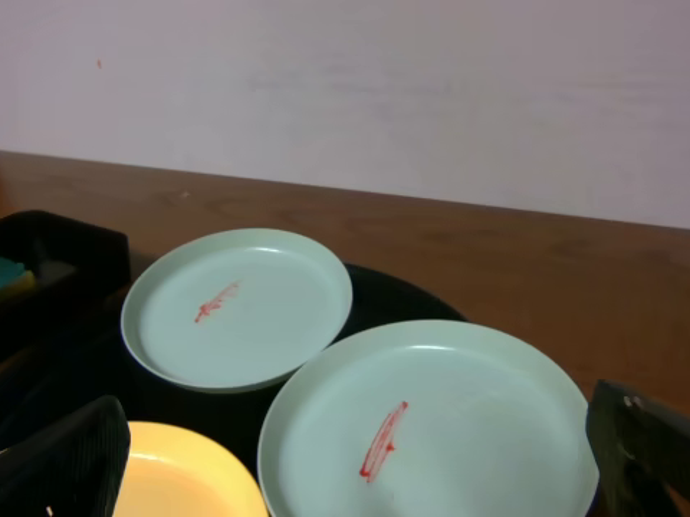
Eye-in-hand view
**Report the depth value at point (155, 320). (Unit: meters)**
Close to 0.380 metres.

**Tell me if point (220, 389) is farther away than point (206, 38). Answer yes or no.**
no

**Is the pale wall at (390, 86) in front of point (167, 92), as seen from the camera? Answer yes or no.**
yes

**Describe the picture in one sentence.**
Two pale green plates with red marks and a yellow plate sit near a black container on a brown wooden surface against a pale wall, with dark gripper fingers at the edges.

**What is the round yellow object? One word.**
Plate

